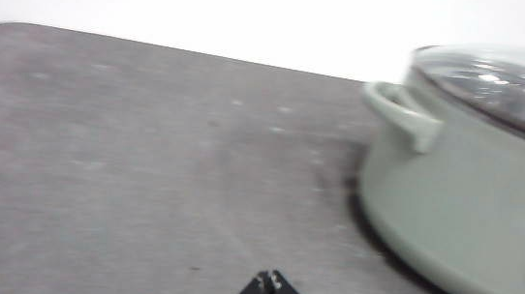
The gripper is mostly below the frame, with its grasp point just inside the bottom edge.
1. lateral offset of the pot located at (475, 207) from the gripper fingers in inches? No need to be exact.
right 5
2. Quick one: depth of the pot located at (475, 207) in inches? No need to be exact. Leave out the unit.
11
